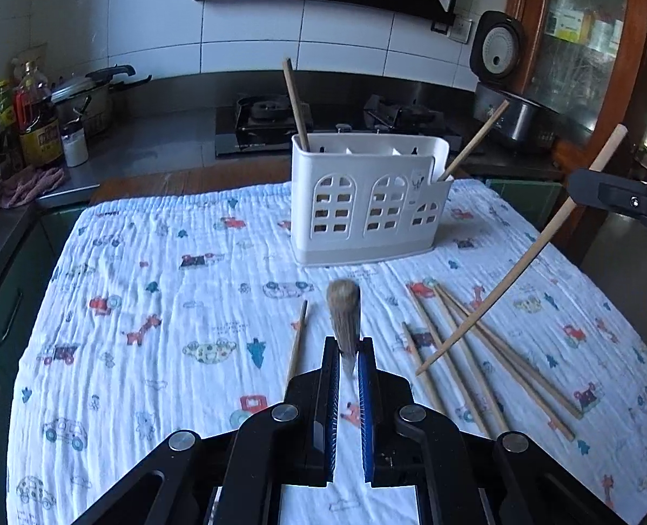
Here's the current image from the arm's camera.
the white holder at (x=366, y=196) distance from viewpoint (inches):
13.7
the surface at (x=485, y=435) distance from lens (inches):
9.2
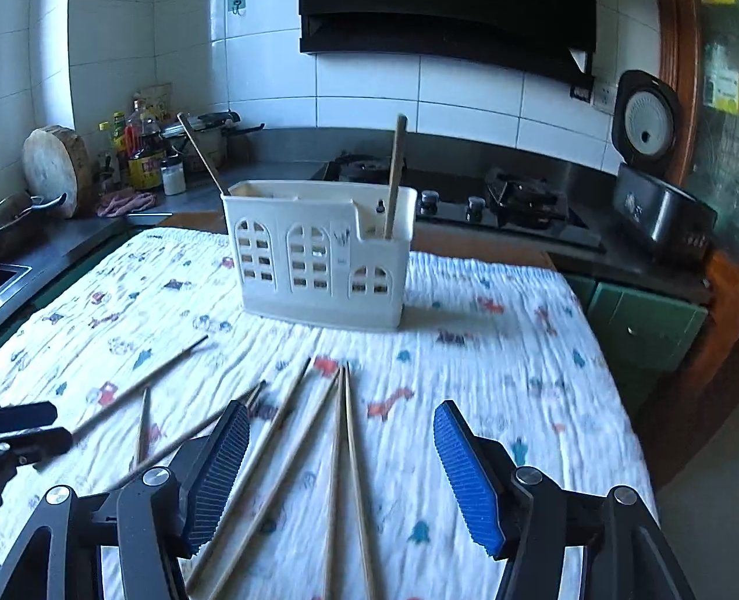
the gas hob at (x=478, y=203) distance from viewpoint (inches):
29.9
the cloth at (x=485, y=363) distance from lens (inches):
14.0
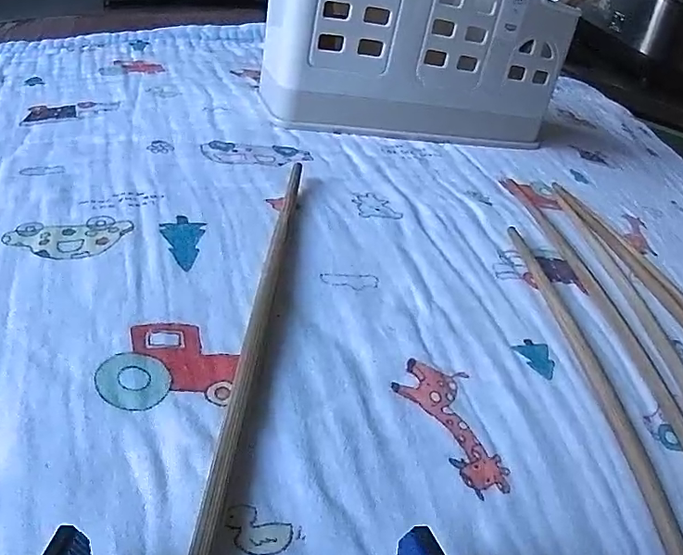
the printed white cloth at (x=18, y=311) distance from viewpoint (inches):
6.6
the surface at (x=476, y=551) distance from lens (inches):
5.4
